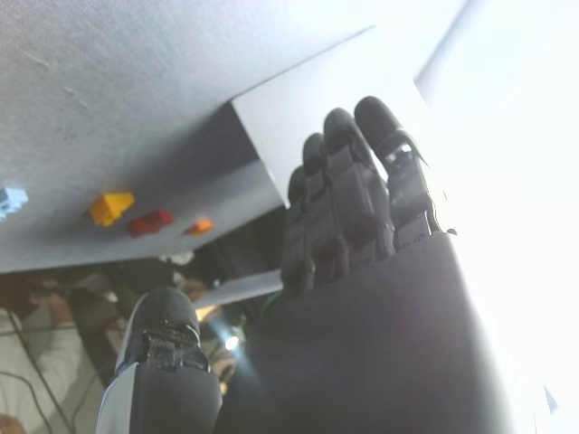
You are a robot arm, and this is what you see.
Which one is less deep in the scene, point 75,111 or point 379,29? point 75,111
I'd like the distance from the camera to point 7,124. ~16.2 cm
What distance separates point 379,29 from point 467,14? ~13.5 cm
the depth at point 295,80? ~24.6 cm
